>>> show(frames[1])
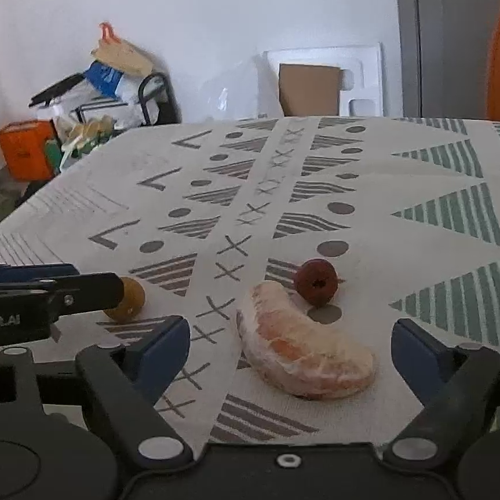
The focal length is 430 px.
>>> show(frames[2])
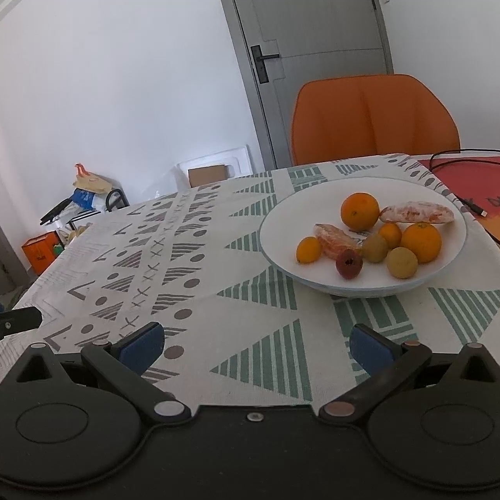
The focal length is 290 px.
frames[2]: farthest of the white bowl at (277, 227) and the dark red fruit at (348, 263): the white bowl
